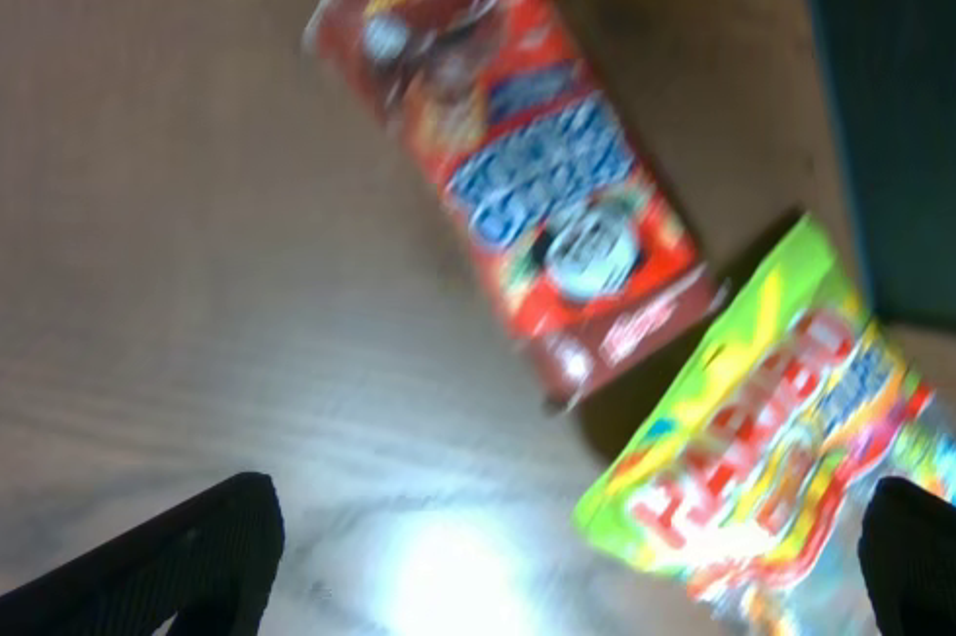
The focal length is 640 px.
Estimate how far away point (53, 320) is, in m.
0.219
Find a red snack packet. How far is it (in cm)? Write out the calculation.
Pixel: (521, 149)
Opposite edges: (441, 205), (604, 91)
Span in pixels = sqrt((604 - 441)**2 + (205 - 91)**2) = 199 px
Physical span ~ 6.3 cm
Distance = focal length * physical span / span in pixels = 640 * 6.3 / 199 = 20.3 cm
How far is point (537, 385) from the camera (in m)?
0.245
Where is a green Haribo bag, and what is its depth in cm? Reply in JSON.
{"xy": [795, 443], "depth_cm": 23.3}
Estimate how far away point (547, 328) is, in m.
0.196
